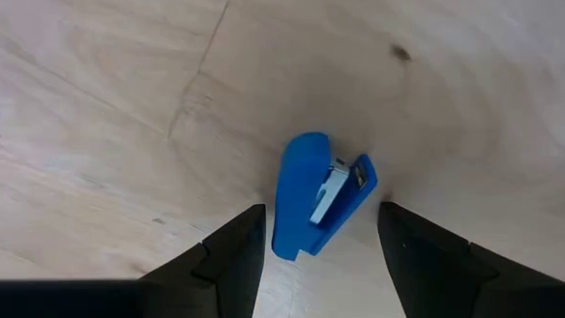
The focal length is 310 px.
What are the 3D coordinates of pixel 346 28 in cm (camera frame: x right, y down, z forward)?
(1.7, -3.4, 8.1)

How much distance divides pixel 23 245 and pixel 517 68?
19.4 centimetres

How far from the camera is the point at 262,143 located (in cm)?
10.0

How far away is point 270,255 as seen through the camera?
0.398 ft

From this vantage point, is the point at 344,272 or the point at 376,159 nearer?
the point at 376,159

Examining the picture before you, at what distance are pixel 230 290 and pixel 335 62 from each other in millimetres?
63

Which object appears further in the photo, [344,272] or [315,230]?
[344,272]

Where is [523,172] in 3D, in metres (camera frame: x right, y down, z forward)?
(0.073, 0.004, 0.091)

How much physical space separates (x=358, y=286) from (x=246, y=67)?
93 millimetres

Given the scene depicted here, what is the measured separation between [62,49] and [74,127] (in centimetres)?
2.5

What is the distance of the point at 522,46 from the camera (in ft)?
0.252

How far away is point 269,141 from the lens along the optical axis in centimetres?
9.9

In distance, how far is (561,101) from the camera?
0.081 m

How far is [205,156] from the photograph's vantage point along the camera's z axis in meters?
0.105

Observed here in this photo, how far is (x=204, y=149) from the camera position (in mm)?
104

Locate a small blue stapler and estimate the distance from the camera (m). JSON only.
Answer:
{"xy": [317, 194], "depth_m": 0.089}

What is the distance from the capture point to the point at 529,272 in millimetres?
59
